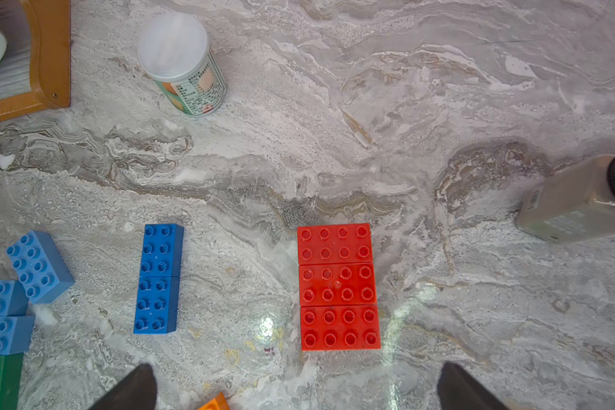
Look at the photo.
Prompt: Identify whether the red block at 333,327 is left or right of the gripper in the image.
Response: right

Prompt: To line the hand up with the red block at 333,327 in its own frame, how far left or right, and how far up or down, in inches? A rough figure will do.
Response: right 1 / down 4

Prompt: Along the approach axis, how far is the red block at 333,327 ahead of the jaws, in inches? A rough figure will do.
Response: 4

